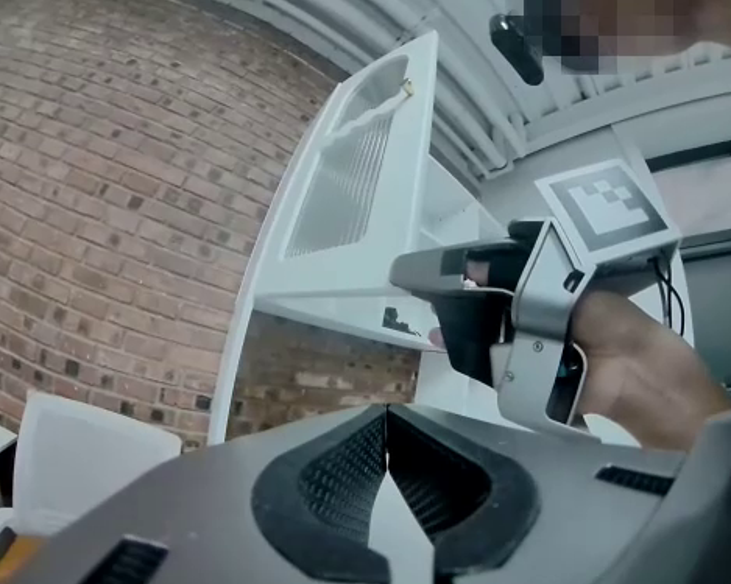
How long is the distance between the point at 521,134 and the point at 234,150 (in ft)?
5.571

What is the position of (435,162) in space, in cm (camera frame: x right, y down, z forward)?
(25.0, -47.5, 77.1)

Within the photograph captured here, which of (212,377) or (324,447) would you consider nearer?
(324,447)

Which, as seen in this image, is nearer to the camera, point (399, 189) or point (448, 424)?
point (448, 424)

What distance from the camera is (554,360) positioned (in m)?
0.095

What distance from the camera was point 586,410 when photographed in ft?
0.289

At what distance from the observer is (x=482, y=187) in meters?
1.633

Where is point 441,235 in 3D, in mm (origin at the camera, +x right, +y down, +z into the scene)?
(343, -256, 1013)

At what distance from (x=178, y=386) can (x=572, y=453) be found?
0.770 meters

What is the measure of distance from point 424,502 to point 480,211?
1.094m

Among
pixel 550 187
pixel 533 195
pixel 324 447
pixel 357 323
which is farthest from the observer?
pixel 533 195

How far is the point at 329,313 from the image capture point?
1.514 feet

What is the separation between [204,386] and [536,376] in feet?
2.435

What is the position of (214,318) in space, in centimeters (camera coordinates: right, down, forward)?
(-42.5, 7.4, 60.7)

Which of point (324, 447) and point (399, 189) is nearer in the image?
point (324, 447)

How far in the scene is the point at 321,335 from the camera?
31.10 inches

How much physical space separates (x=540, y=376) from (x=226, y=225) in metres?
0.786

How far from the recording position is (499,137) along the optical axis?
1.298m

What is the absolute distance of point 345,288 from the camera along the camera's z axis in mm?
238

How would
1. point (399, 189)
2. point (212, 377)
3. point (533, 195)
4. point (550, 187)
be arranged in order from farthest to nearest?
point (533, 195)
point (212, 377)
point (399, 189)
point (550, 187)

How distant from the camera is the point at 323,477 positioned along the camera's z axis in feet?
0.212

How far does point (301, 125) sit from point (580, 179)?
3.354ft

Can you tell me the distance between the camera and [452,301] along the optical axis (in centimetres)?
16.3
